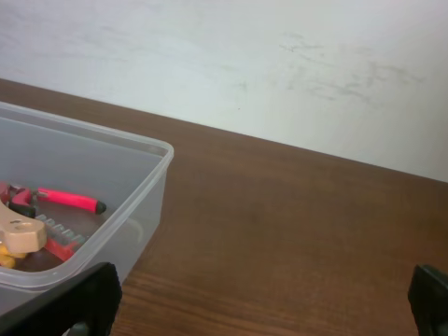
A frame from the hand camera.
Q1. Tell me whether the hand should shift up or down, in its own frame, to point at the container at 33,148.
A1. It's down in the gripper's frame.

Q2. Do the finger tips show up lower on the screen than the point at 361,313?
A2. No.

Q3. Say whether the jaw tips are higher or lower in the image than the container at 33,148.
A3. In the image, the jaw tips appear lower than the container at 33,148.

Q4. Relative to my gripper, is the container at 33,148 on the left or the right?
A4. For the container at 33,148, it's left.

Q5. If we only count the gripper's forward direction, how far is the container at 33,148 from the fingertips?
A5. 237 millimetres from the fingertips.

